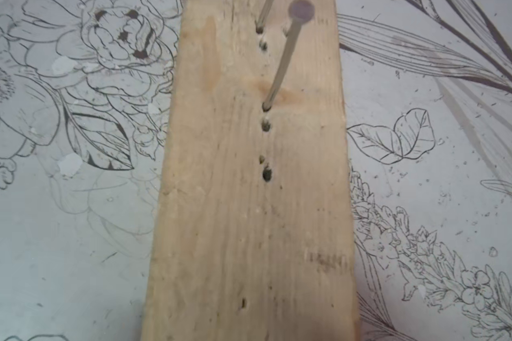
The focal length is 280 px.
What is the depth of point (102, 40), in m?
0.165
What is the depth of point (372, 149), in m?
0.175
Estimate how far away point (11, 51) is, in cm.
15.4
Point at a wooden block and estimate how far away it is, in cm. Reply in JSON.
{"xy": [251, 290], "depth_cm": 9.6}
